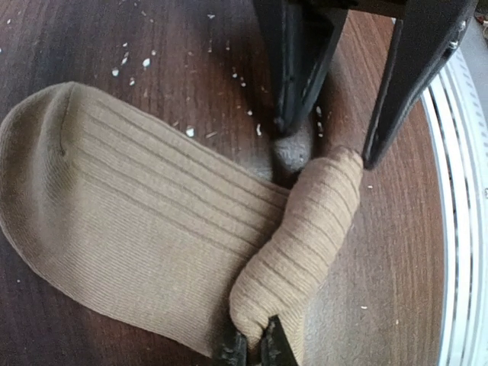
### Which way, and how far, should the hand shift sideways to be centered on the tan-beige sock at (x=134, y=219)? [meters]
From here, 0.045 m left.

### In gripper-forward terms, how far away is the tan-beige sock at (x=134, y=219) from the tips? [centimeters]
1.4 cm from the fingertips.

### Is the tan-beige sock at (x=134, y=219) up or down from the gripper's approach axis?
You'd move up.

